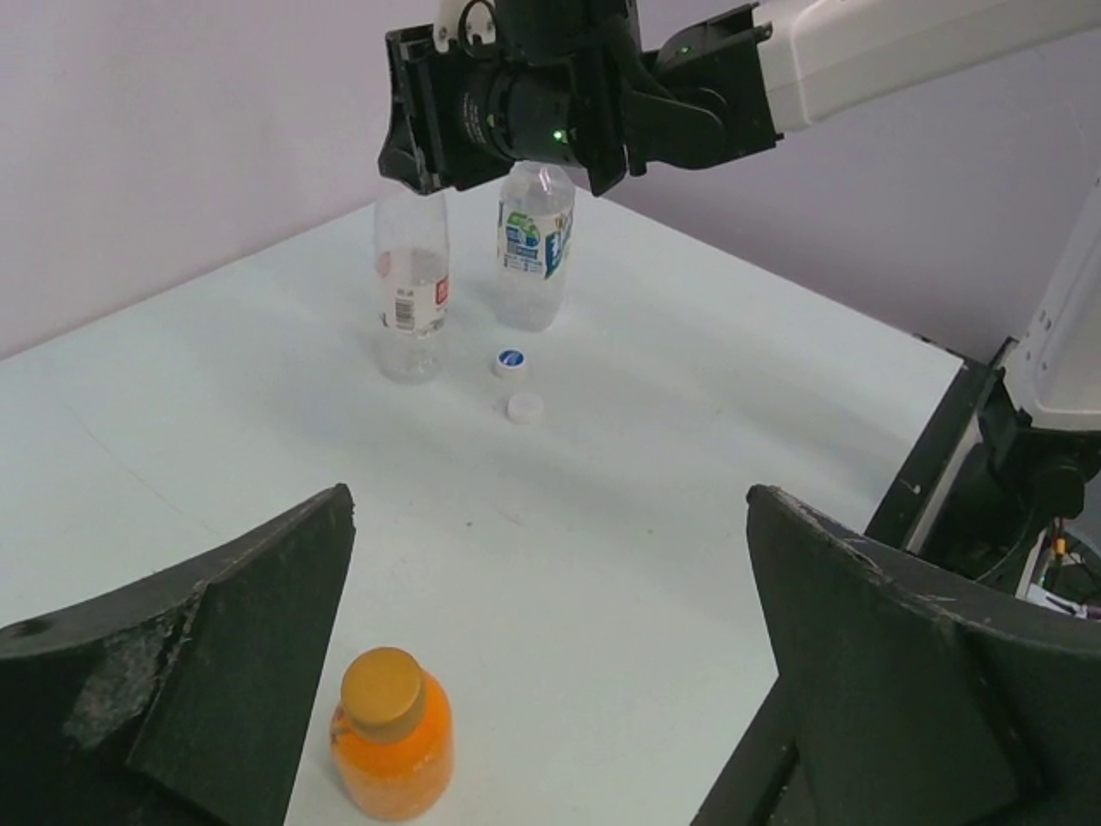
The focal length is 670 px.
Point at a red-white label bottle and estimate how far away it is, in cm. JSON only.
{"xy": [413, 284], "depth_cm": 56.3}
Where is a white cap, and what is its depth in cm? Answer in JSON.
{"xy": [525, 408], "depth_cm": 62.9}
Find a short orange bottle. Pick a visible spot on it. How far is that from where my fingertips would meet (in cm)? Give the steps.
Where the fingertips would meet: pixel (547, 498), depth ≈ 14.9 cm
Short orange bottle: pixel (393, 744), depth ≈ 33.1 cm
Forward = object depth − fingertip depth = 33.1 − 14.9 = 18.2 cm
Right of the fingertips ≈ -7.9 cm
Down from the fingertips ≈ 14.4 cm
Distance = √(forward² + right² + down²) = √(18.2² + (-7.9)² + 14.4²) = 24.5 cm
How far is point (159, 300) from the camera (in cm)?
70.6
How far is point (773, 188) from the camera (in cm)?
85.1
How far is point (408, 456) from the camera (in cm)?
58.2
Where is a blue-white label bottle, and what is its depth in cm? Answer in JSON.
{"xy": [535, 241], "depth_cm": 64.0}
